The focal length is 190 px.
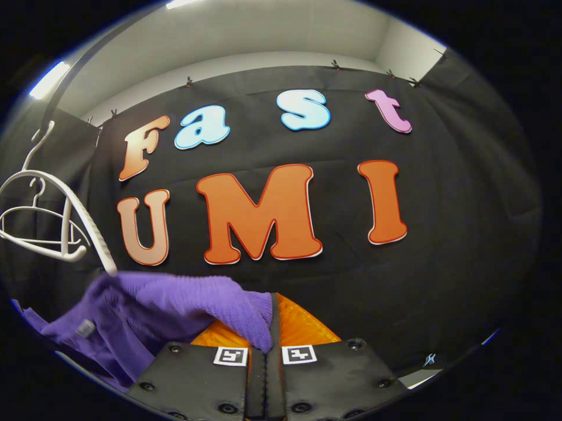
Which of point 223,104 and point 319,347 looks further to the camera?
point 223,104

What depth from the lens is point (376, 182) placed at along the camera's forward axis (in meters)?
0.559

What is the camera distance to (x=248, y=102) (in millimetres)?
642

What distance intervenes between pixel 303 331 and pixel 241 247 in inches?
19.33

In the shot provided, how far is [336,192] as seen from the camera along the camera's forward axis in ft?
1.833

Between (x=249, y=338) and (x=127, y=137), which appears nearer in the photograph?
(x=249, y=338)

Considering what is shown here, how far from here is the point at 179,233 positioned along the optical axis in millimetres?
572

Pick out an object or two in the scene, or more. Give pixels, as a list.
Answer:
- hangers (44, 216)

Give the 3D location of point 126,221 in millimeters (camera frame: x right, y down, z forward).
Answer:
(-654, 49, 604)

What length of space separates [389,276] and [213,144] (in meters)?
0.799

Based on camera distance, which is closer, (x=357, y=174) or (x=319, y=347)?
(x=319, y=347)

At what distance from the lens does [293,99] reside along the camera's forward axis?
24.71 inches

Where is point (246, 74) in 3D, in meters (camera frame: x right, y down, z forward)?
(-0.147, -0.772, 0.690)

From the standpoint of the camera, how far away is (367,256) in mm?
528

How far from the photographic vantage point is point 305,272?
1.749 ft

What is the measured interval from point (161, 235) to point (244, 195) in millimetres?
359

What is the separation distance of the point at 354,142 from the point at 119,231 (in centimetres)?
103.4

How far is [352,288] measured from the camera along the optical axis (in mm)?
515
